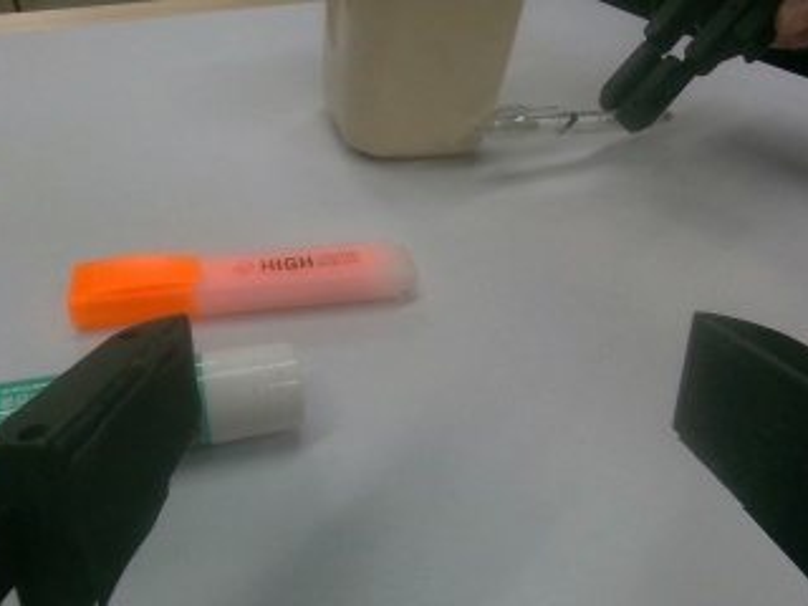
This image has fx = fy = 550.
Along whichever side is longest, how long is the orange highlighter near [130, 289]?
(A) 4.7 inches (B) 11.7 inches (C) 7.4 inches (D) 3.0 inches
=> (A) 4.7 inches
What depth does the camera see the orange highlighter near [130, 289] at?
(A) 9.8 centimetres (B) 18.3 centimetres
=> (B) 18.3 centimetres
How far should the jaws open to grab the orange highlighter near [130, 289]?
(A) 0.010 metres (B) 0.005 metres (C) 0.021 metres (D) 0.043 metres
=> (C) 0.021 metres
